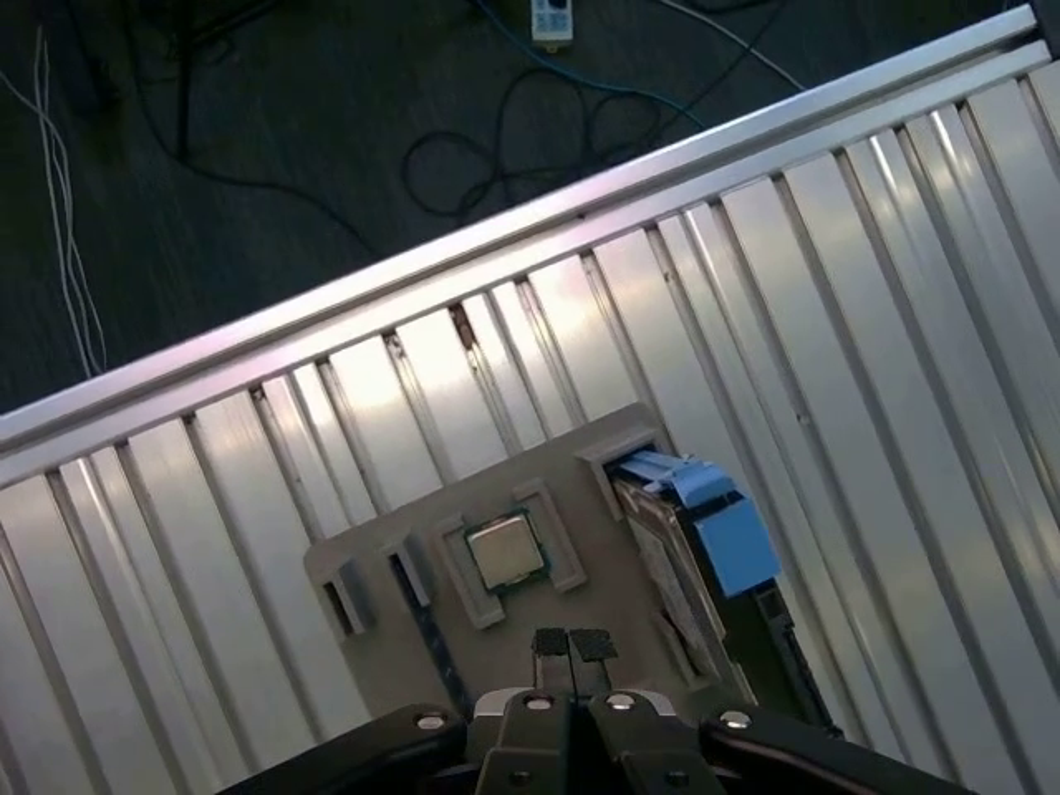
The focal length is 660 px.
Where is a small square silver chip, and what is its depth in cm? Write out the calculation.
Location: (505, 552)
Edge pixels: (475, 563), (536, 540)
Apparent size = √((536 - 475)² + (563 - 540)²) = 65 px
Physical size ≈ 3.4 cm
Distance from the camera = focal length · physical size / apparent size = 660 · 3.4 / 65 = 34.5 cm
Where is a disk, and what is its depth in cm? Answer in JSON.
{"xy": [711, 534], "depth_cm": 20.9}
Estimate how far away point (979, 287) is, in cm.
37.7
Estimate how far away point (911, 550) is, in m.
0.372
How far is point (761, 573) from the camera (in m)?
0.209
